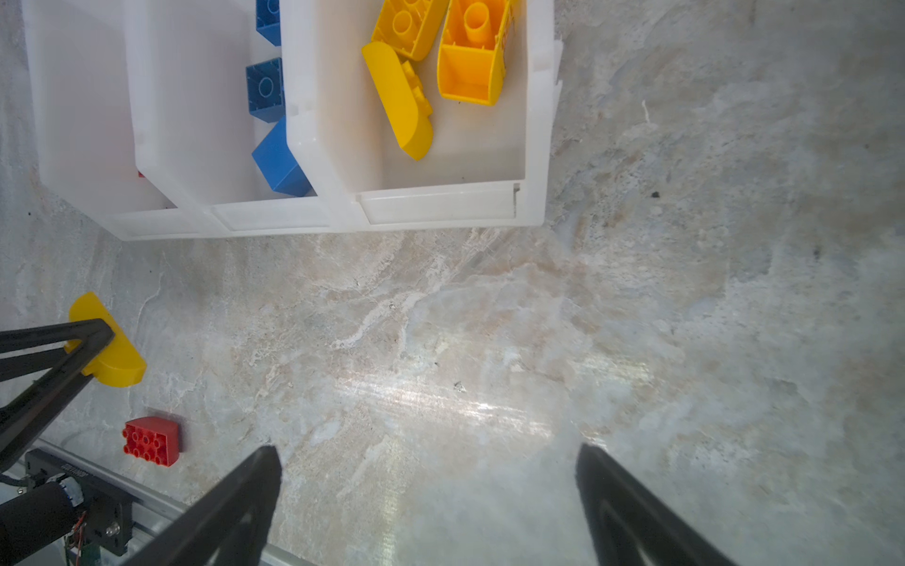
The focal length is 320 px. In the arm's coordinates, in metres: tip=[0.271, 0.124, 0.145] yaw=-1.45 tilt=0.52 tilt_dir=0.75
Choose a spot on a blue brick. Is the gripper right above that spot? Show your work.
Blue brick: pixel (265, 20)
Going straight down, the gripper lands at: (487, 349)
Gap right in the picture ≈ -0.156 m
Gap up in the picture ≈ 0.221 m
Picture right, in the arm's axes = (cos(yaw), sin(yaw)) = (cos(-1.45), sin(-1.45)) = (0.121, -0.993)
Picture up, in the arm's axes = (-sin(yaw), cos(yaw)) = (0.993, 0.121)
Move = gap right × picture right + gap up × picture up = -0.156 × (0.121, -0.993) + 0.221 × (0.993, 0.121) = (0.201, 0.182) m
New position = tip + move = (0.271, 0.124) + (0.201, 0.182) = (0.472, 0.306) m
Distance to move = √(0.201² + 0.182²) = 0.271 m
Lined up (within 0.02 m)? 0.271 ≥ 0.02, so no
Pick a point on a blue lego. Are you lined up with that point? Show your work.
Blue lego: pixel (265, 73)
Going straight down, the gripper lands at: (487, 349)
Gap right in the picture ≈ -0.160 m
Gap up in the picture ≈ 0.188 m
Picture right, in the arm's axes = (cos(yaw), sin(yaw)) = (cos(-1.45), sin(-1.45)) = (0.121, -0.993)
Picture up, in the arm's axes = (-sin(yaw), cos(yaw)) = (0.993, 0.121)
Move = gap right × picture right + gap up × picture up = -0.160 × (0.121, -0.993) + 0.188 × (0.993, 0.121) = (0.167, 0.182) m
New position = tip + move = (0.271, 0.124) + (0.167, 0.182) = (0.438, 0.306) m
Distance to move = √(0.167² + 0.182²) = 0.247 m
Lined up (within 0.02 m)? 0.247 ≥ 0.02, so no
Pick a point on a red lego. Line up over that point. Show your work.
Red lego: pixel (149, 433)
Going straight down, the gripper lands at: (487, 349)
Gap right in the picture ≈ -0.334 m
Gap up in the picture ≈ -0.102 m
Picture right, in the arm's axes = (cos(yaw), sin(yaw)) = (cos(-1.45), sin(-1.45)) = (0.121, -0.993)
Picture up, in the arm's axes = (-sin(yaw), cos(yaw)) = (0.993, 0.121)
Move = gap right × picture right + gap up × picture up = -0.334 × (0.121, -0.993) + (-0.102) × (0.993, 0.121) = (-0.142, 0.319) m
New position = tip + move = (0.271, 0.124) + (-0.142, 0.319) = (0.129, 0.443) m
Distance to move = √((-0.142)² + 0.319²) = 0.349 m
Lined up before the move (within 0.02 m)? 0.349 ≥ 0.02, so no
